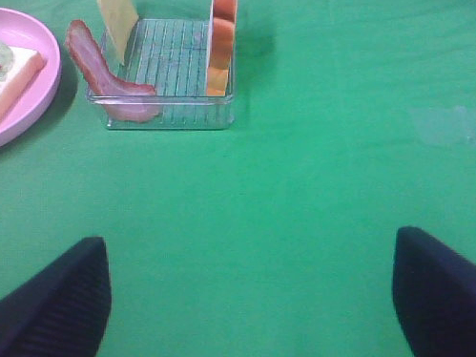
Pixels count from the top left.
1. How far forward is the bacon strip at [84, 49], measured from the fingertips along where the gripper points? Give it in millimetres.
326mm
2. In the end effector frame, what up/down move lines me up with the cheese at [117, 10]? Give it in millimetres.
up: 20mm
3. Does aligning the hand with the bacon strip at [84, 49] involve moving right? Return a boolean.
false
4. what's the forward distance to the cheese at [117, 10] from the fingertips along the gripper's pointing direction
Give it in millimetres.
429mm
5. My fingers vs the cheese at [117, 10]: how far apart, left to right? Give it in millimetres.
left: 128mm
